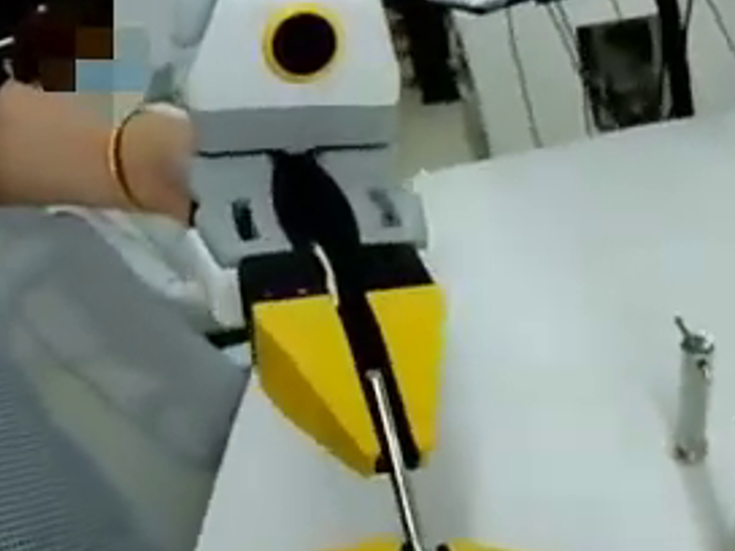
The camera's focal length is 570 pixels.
Of the point at <274, 484> and the point at <236, 282>, which one is farther from the camera? Return JSON.
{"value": "point at <274, 484>"}

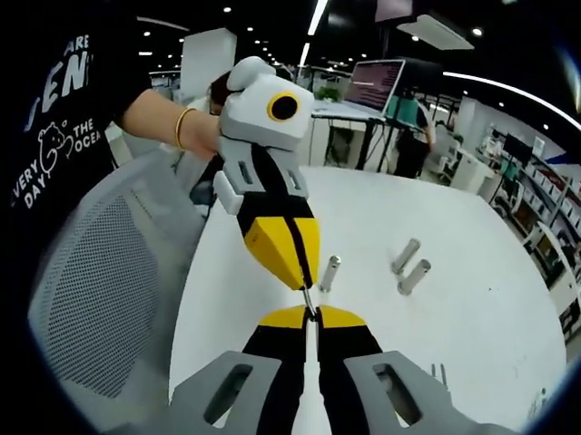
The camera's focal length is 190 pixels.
Of the point at <437, 276> and the point at <208, 135>, which one is farther from the camera? Return JSON.
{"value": "point at <437, 276>"}

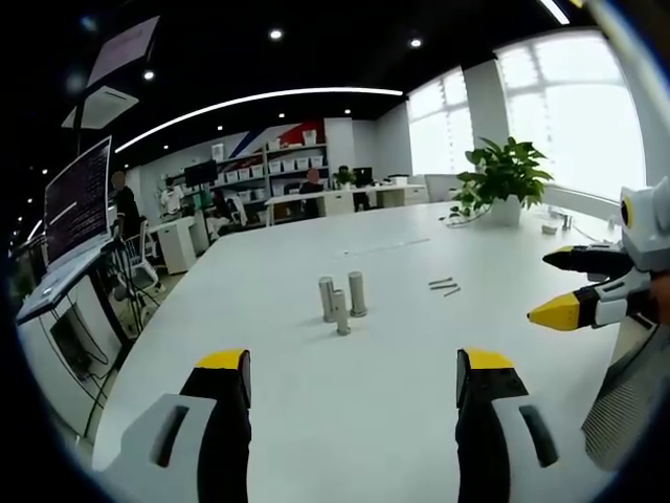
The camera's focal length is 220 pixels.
Of the point at <372, 263> and the metal pins near <342, 302>, which one is farther from the camera? Return JSON.
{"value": "point at <372, 263>"}

